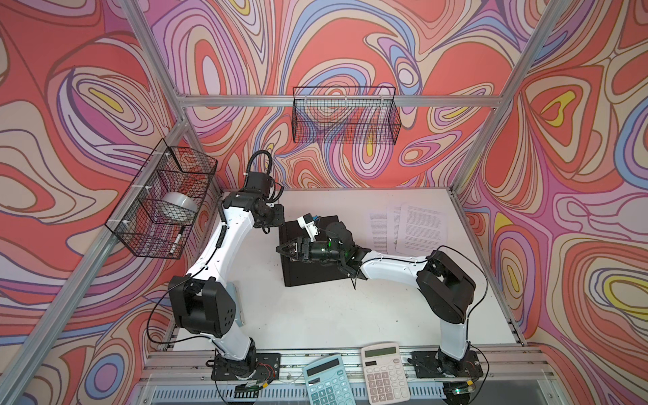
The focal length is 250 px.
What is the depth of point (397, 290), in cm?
90.9
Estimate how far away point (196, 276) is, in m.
0.446
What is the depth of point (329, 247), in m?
0.700
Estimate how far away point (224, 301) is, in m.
0.459
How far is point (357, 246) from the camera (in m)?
0.726
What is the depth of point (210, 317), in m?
0.445
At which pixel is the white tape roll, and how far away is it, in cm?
(184, 200), 75.7 cm
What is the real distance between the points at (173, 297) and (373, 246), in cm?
74.8
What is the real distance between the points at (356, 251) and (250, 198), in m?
0.330
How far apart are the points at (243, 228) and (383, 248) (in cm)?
65.3
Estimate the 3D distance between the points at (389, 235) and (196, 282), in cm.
79.1
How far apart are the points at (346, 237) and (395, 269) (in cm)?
14.8
